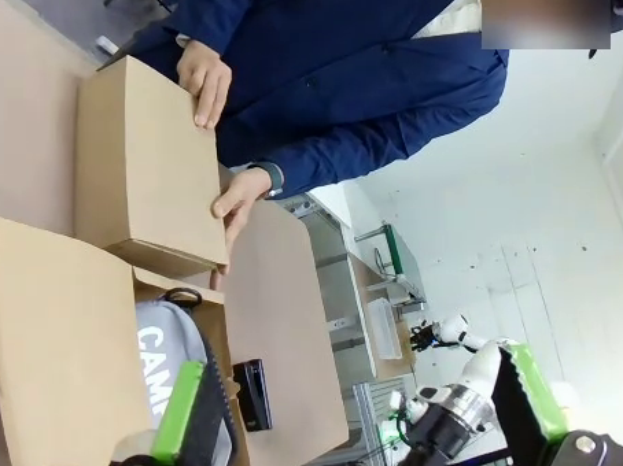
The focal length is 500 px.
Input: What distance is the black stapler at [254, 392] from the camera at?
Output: Approx. 77.4 cm.
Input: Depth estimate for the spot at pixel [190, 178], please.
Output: Approx. 62.8 cm.
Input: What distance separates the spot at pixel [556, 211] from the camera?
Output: Approx. 352.9 cm.
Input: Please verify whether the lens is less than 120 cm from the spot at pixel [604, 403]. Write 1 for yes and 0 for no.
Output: 0
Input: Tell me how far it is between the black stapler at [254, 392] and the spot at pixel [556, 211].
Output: Approx. 342.2 cm.
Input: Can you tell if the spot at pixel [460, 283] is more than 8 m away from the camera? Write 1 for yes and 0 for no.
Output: 0
